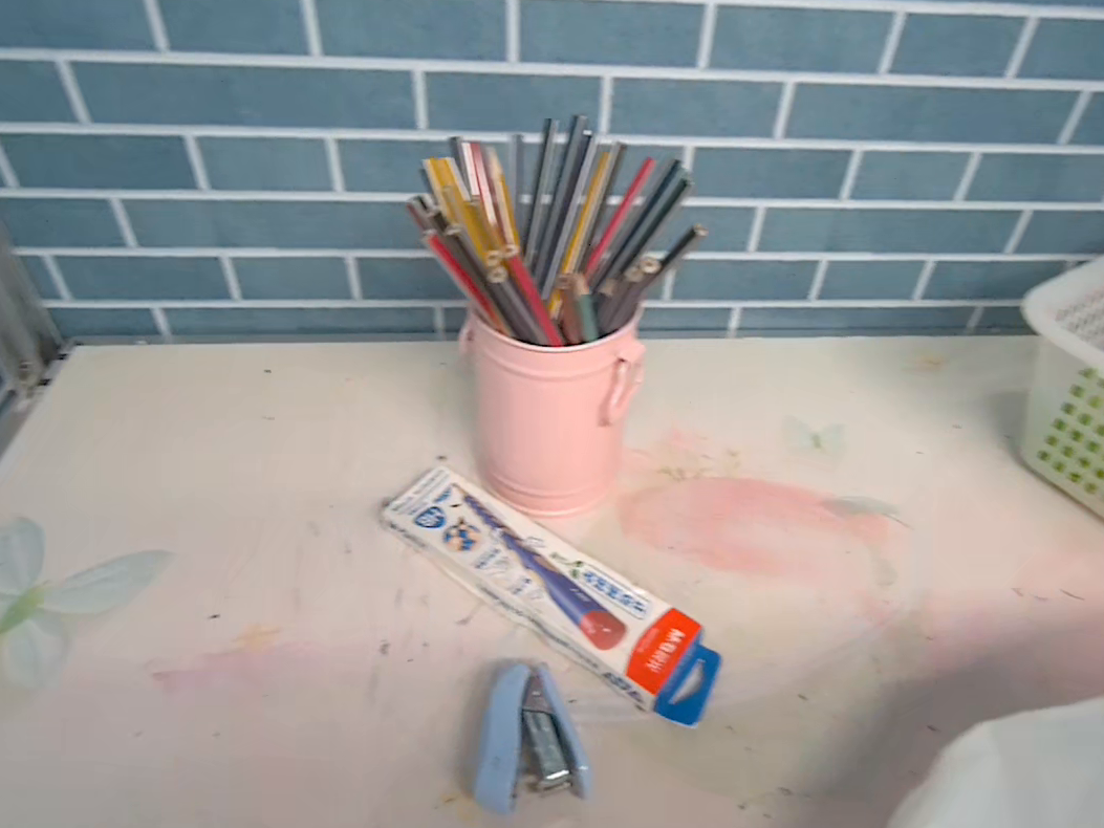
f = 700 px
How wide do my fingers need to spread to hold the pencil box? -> about 4.6 cm
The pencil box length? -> about 20.2 cm
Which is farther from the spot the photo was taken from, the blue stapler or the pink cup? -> the pink cup
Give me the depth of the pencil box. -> about 35.5 cm
